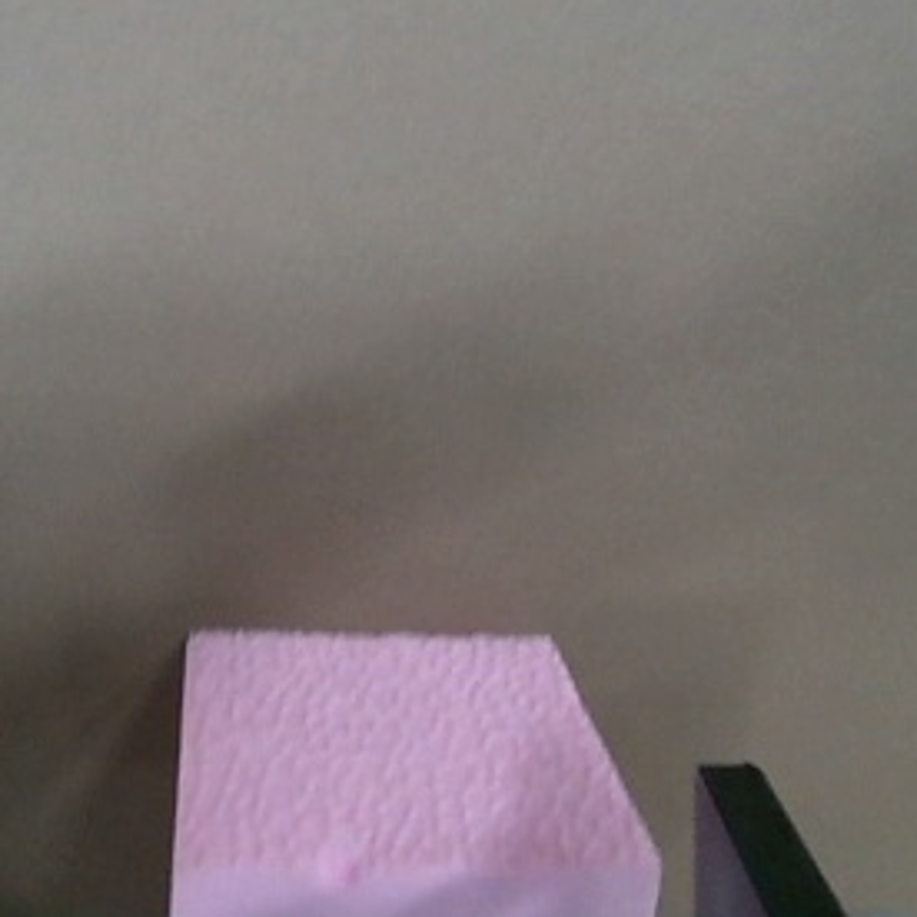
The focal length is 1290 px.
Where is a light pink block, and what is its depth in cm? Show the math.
Position in the image: (416, 858)
Opposite edges: (175, 869), (660, 880)
Apparent size = sqrt((660 - 175)^2 + (880 - 869)^2) = 485 px
Actual size ≈ 5.9 cm
Distance = focal length * actual size / apparent size = 1290 * 5.9 / 485 = 15.7 cm
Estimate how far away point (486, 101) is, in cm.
18.7
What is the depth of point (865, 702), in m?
0.220
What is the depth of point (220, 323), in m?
0.190
